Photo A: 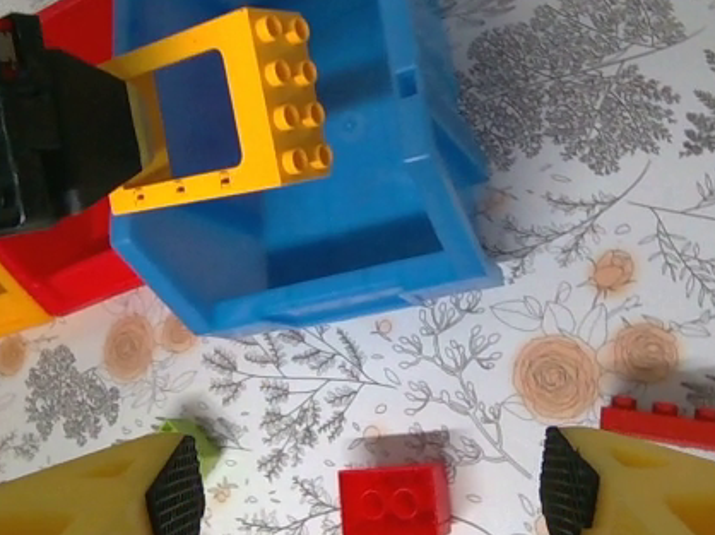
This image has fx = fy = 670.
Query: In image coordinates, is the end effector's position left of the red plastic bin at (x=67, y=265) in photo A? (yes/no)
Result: no
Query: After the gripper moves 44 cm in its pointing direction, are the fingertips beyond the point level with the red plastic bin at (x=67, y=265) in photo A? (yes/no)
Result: yes
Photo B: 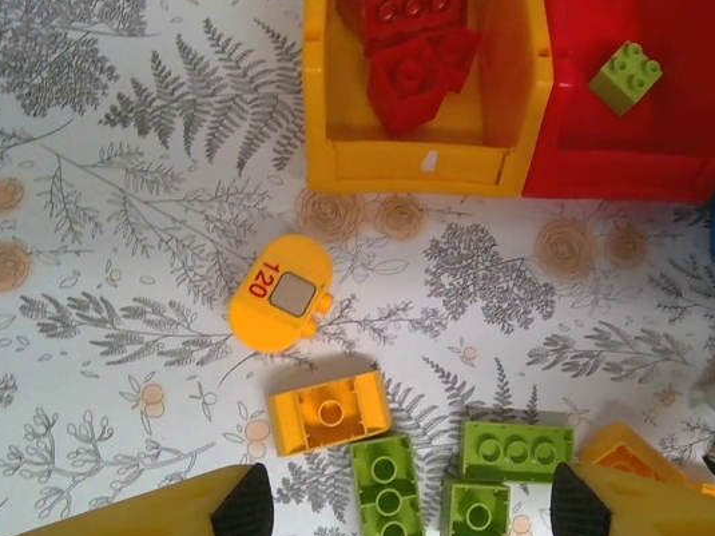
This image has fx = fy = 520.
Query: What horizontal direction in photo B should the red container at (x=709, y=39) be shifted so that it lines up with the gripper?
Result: left
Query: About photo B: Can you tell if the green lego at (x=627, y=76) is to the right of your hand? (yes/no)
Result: yes
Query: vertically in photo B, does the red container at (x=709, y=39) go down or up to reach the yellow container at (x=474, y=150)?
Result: down
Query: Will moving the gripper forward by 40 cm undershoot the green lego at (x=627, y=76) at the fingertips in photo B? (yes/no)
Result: no
